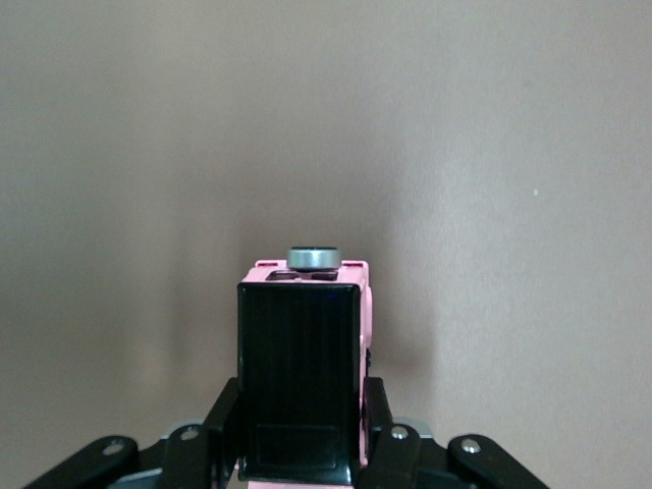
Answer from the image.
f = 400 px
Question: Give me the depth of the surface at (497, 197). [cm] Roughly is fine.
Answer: It's about 17 cm away.

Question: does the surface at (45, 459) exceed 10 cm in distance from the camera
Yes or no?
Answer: yes

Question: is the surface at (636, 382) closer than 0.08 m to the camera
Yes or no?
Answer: no

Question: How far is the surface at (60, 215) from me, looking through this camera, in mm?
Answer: 193 mm from the camera.

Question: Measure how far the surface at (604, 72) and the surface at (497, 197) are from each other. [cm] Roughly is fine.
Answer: Estimated: 7 cm.

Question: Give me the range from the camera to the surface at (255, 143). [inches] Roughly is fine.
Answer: Close to 7 in.

